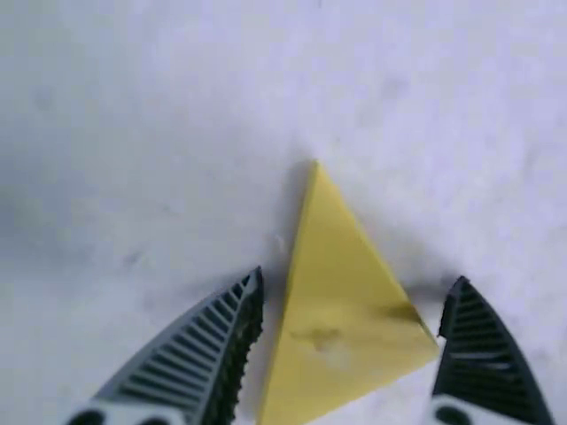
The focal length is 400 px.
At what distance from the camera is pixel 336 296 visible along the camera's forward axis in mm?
114

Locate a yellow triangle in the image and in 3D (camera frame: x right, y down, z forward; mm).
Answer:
(340, 305), at (17, 27, 115)

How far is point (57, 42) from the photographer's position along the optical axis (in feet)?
0.313

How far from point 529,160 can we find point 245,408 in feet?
0.380

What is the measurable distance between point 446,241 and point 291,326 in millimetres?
51

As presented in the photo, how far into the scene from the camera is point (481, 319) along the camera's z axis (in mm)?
99

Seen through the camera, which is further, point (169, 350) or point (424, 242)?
point (424, 242)

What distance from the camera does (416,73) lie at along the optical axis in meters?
0.098

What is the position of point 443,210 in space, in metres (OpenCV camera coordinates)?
(0.044, -0.001, 0.111)

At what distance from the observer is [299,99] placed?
0.100 meters

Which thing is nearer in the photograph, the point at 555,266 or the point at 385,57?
the point at 385,57

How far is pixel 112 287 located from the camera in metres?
0.119

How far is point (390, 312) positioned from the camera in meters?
0.116

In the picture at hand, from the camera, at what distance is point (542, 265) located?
117 millimetres

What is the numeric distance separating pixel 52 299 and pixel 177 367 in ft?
0.184

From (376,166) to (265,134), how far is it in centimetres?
3.1

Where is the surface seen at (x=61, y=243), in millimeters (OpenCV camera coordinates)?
(-63, 9, 114)
